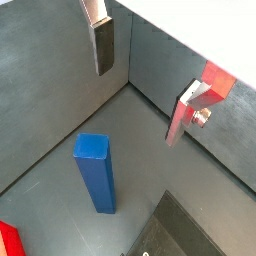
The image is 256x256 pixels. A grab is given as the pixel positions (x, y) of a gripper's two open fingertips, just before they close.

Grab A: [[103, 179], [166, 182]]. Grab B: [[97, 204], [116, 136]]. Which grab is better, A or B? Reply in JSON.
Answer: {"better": "B", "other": "finger_hits_object"}

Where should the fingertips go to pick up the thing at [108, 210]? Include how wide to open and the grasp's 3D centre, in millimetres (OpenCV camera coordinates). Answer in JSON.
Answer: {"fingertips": [[67, 163], [126, 166]], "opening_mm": 68, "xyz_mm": [-33, 31, 178]}

